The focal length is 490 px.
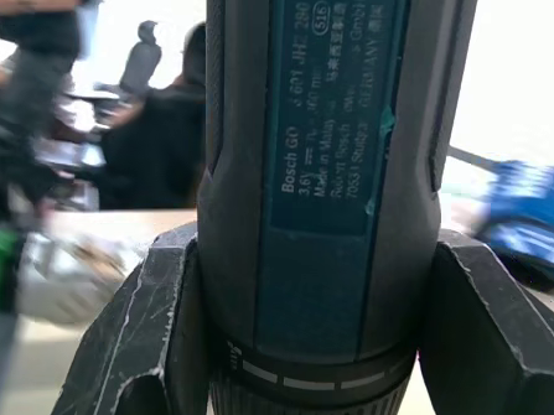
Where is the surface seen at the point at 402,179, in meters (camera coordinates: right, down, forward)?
(0.016, -0.004, 0.062)

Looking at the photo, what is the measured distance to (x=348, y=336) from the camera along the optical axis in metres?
0.071

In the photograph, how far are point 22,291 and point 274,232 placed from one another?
29.3 centimetres

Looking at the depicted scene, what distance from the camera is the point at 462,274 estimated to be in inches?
2.72

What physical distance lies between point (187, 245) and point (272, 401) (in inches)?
1.09

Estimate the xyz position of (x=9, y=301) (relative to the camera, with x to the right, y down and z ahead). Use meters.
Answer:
(-0.168, 0.059, 0.308)

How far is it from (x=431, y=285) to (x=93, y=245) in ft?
0.968

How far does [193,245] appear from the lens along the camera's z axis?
0.258 ft

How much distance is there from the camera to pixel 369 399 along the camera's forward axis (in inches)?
3.07

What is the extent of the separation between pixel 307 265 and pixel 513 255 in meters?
0.593

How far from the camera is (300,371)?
7.4 centimetres

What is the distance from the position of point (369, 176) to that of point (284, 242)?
0.047 ft

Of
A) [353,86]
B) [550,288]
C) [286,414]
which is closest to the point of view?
[353,86]

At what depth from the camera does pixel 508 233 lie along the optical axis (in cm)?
61.4

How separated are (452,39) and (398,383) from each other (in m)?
0.054

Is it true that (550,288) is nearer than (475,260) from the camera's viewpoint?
No

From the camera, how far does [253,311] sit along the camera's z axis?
0.071m

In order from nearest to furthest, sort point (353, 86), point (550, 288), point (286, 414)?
point (353, 86)
point (286, 414)
point (550, 288)

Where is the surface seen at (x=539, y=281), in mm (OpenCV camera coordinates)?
(311, 88, 583)

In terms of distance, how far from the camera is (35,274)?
30.7 cm

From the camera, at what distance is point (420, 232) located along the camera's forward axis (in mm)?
68

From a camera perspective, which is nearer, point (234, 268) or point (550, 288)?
point (234, 268)
